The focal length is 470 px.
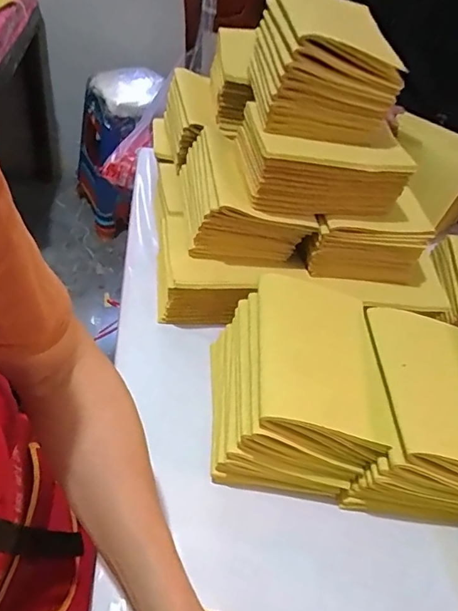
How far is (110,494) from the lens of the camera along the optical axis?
11.44 inches

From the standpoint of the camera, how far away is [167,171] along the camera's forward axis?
65.9 cm

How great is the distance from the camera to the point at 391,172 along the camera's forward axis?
50.0cm

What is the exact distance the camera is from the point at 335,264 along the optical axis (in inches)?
22.01

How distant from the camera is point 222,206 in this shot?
0.49m

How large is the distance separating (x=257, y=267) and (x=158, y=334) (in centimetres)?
15.2

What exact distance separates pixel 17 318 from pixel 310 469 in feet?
0.94

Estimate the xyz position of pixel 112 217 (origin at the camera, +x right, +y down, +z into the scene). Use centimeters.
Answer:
(-50.6, -38.1, 199.7)

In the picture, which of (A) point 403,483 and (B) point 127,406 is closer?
(B) point 127,406

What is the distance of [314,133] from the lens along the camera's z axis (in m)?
0.49

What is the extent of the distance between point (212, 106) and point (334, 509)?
1.629 ft

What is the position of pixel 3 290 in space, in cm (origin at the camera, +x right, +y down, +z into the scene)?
(-11.7, -0.8, 23.4)

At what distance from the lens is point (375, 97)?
47.8cm

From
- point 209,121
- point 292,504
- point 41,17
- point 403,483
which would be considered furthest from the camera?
point 41,17

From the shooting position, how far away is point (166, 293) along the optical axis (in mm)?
526

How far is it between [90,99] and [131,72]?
183 mm

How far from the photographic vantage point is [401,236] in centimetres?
53.5

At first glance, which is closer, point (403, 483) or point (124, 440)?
point (124, 440)

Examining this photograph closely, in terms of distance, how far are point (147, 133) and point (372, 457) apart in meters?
1.24

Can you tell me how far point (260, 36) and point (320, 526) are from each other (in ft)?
1.71

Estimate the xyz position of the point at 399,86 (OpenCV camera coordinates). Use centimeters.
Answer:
(16.5, -21.4, 48.1)

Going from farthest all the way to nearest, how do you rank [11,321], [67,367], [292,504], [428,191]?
1. [428,191]
2. [292,504]
3. [67,367]
4. [11,321]

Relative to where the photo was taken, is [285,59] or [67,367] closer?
[67,367]
